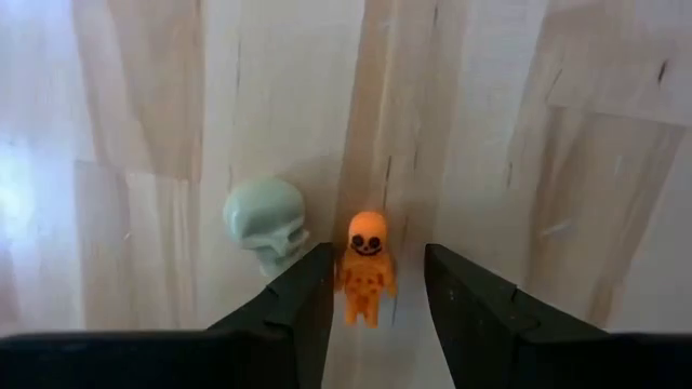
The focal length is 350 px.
The up/down move of the end effector in its own frame that lines it up with the pale skull at [266, 219] is 0.6 inches up.
Relative to the jaws, the side-to-side position of the pale skull at [266, 219] is 1.3 inches left.
The pale skull at [266, 219] appears at a camera distance of 3.9 inches.
